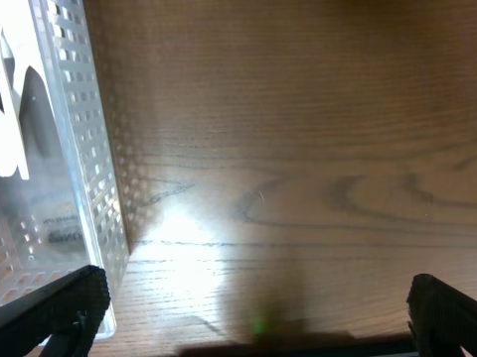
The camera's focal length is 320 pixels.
Lining my fingers up with the white perforated container at pixel (32,228) takes a sideways move of 8.1 inches left.
Ignoring sideways offset, the white perforated container at pixel (32,228) is ahead of the fingertips along the gripper's pointing direction by 6.8 inches.
